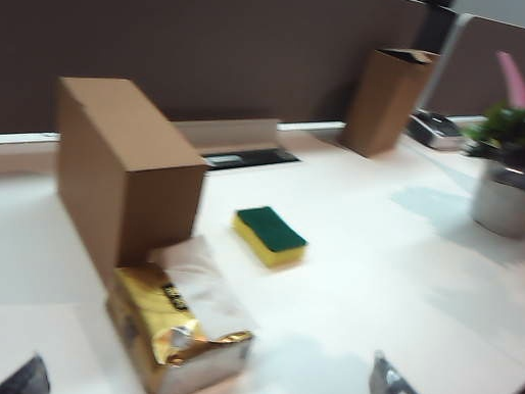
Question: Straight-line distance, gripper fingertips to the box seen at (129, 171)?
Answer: About 36.5 cm.

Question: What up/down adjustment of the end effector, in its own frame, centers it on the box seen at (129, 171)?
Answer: 11.9 cm down.

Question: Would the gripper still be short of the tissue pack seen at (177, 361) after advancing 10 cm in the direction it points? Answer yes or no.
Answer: Yes.

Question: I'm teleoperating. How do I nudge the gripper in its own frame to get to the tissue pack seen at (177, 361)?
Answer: 6.0 cm left, 25.4 cm down, 22.1 cm forward.

